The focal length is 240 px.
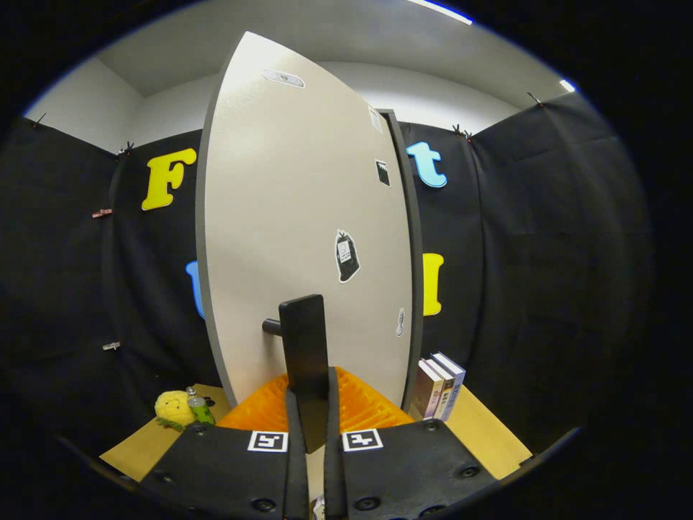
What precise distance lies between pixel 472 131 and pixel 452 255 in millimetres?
903

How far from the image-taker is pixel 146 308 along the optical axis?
0.69 metres

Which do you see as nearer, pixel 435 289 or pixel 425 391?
pixel 425 391

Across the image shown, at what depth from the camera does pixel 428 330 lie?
0.99 metres

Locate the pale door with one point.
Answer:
(296, 217)

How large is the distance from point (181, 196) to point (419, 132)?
1.16 metres

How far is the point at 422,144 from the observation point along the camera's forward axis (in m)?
0.99

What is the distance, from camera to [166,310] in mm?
711

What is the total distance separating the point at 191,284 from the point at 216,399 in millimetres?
514

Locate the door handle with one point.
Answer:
(304, 354)

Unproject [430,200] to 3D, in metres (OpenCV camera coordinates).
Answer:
(0.383, -0.306, 0.990)

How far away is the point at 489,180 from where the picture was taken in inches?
38.91

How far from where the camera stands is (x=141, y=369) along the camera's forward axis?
0.64 metres

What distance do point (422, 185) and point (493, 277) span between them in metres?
0.60

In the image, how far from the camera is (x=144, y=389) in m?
0.61

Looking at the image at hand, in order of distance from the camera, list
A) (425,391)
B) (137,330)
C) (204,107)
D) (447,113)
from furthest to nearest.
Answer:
1. (447,113)
2. (204,107)
3. (137,330)
4. (425,391)

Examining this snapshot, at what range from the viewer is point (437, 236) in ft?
3.26

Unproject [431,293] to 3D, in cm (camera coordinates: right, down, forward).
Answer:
(37.7, 16.4, 99.0)

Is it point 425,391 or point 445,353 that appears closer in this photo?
point 425,391
